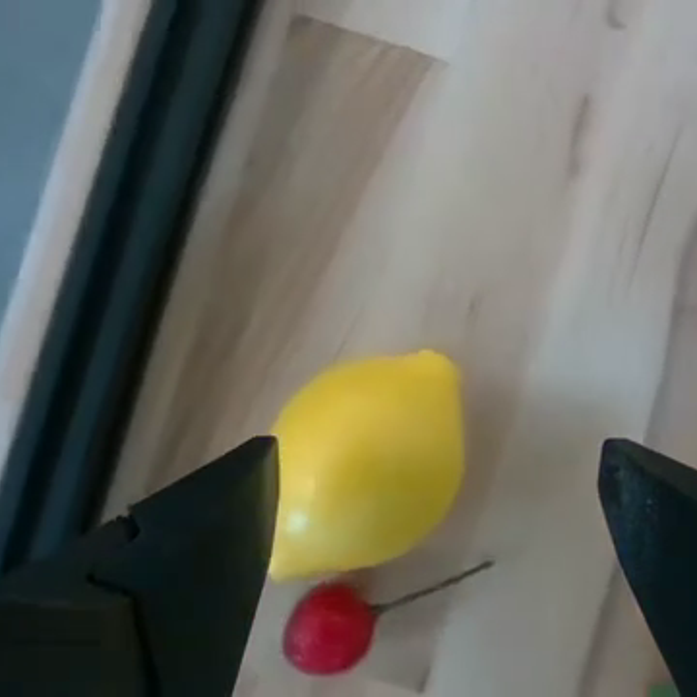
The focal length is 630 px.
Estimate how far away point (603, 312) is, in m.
0.165
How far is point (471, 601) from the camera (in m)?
0.166
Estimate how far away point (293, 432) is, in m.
0.135
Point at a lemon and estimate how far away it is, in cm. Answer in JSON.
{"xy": [368, 428], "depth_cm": 13.2}
